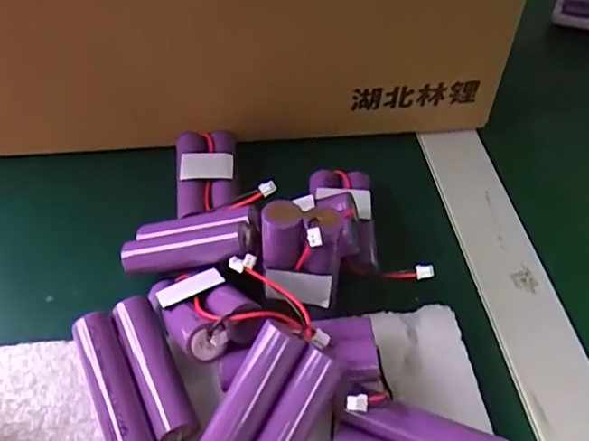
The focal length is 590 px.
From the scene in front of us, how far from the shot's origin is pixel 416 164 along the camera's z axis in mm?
372

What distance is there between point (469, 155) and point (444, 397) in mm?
178

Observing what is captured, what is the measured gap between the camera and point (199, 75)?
0.416 meters

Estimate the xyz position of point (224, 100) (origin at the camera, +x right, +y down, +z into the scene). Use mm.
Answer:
(-58, -98, 481)

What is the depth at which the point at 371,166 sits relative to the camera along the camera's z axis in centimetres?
36.3

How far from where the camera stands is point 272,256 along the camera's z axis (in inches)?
10.65

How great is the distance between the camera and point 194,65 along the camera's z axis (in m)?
0.396

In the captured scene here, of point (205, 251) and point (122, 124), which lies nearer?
point (205, 251)

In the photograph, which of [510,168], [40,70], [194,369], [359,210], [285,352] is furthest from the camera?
[510,168]

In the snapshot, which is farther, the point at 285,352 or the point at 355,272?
the point at 355,272

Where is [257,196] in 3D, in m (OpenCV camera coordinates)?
(-0.019, -0.012, 0.298)

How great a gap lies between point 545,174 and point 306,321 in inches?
10.46

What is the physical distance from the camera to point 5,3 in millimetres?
286

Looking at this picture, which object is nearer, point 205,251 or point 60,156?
point 205,251

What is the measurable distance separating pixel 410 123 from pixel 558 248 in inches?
6.37

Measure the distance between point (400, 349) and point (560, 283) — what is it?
0.243 meters

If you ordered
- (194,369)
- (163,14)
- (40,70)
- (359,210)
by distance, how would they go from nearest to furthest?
(194,369), (163,14), (359,210), (40,70)

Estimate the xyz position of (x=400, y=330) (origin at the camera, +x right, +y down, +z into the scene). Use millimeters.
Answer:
(52, 53, 284)

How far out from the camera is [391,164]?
0.371m

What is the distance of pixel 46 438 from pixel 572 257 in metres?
0.381

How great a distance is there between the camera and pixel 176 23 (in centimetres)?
31.4

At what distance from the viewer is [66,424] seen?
250 millimetres

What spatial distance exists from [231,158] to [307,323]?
0.140m
